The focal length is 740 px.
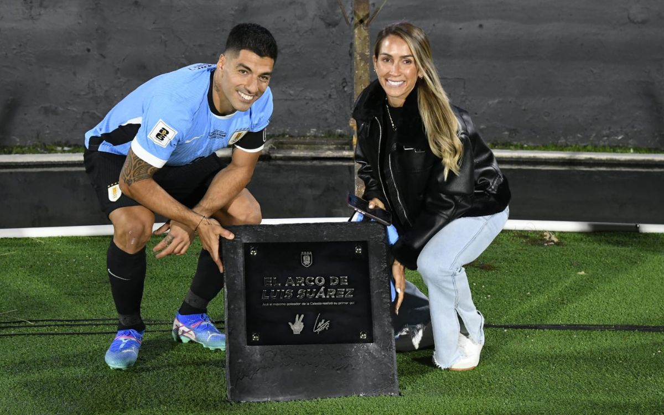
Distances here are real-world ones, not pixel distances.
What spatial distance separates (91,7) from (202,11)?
4.27 ft

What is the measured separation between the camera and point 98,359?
325cm

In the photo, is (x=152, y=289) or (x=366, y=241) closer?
(x=366, y=241)

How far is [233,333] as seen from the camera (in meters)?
2.82

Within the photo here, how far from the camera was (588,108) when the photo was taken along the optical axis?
866cm

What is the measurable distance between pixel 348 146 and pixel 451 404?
591 centimetres

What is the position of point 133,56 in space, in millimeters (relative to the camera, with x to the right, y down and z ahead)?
(-2348, -1785, 8773)

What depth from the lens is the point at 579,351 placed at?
10.8 feet

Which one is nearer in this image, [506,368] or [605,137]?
[506,368]

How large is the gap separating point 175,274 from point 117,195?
1249 mm

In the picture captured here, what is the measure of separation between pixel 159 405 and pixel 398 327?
1.12 meters

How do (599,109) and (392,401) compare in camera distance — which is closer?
(392,401)

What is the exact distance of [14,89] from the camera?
8.80 metres

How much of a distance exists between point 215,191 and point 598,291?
2204 mm

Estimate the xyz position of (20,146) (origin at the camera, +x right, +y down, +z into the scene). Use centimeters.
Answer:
(-371, -72, 884)

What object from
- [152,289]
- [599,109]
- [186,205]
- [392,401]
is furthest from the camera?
[599,109]

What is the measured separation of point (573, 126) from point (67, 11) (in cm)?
608

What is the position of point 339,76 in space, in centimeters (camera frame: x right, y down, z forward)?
(9, -157, 886)

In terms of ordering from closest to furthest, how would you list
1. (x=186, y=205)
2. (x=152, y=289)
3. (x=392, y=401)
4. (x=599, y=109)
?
(x=392, y=401), (x=186, y=205), (x=152, y=289), (x=599, y=109)

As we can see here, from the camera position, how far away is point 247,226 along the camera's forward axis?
2.85 metres

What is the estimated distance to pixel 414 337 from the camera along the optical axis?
3320 millimetres

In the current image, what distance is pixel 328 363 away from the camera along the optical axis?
2828 mm

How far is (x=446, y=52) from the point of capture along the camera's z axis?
8719 millimetres
